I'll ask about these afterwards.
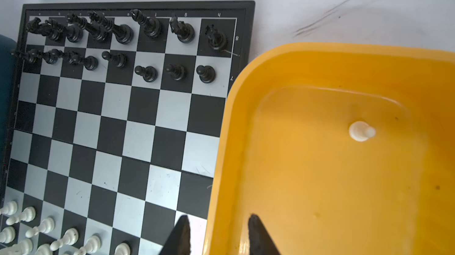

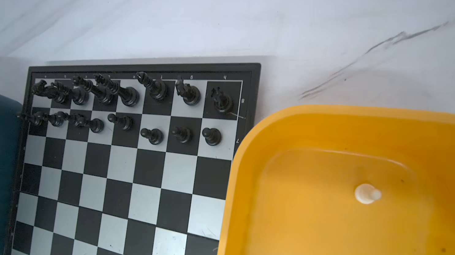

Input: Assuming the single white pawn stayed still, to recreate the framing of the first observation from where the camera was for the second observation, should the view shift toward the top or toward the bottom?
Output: Toward the bottom
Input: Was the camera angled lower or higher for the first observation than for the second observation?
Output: Lower
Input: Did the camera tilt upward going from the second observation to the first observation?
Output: No
